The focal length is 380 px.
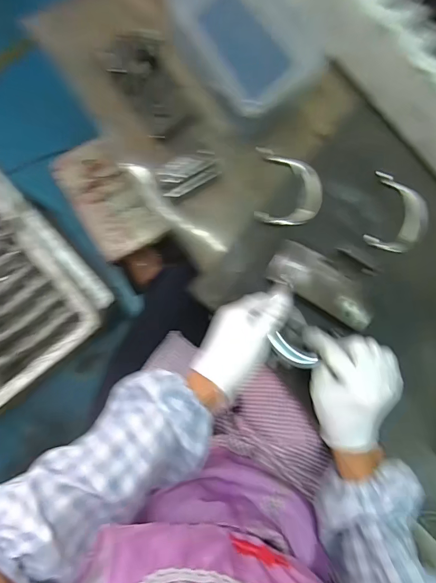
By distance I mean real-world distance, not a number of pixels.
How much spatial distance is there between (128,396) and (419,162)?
0.46 metres

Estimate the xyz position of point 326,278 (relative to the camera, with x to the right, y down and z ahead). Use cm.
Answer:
(11.9, -1.5, 42.3)

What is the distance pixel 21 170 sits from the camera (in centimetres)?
133.3

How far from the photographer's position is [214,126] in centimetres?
48.8

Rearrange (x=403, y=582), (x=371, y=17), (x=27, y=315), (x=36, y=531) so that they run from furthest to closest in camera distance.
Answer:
(x=27, y=315), (x=371, y=17), (x=403, y=582), (x=36, y=531)

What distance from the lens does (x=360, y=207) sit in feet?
1.60

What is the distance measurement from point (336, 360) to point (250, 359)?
0.286 feet

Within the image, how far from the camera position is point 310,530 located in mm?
423

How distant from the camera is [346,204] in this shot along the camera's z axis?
0.49 metres

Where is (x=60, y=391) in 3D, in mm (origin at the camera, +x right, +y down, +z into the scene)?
(-499, 316, 1214)

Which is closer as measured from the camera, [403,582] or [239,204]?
[403,582]

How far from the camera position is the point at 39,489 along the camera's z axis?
0.32 meters

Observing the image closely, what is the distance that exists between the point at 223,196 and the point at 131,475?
337 mm

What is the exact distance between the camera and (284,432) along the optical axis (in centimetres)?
49.3

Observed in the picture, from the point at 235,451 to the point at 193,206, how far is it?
314 mm

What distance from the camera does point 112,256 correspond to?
2.877ft

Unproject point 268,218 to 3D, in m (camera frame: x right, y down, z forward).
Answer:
(0.061, -0.088, 0.460)

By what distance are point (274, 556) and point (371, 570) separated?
0.407ft

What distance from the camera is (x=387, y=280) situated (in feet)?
1.57

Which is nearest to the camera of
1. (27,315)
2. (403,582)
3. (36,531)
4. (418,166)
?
(36,531)

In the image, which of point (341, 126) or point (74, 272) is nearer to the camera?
point (341, 126)

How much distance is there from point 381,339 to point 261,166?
265mm

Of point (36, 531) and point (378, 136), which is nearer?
point (36, 531)
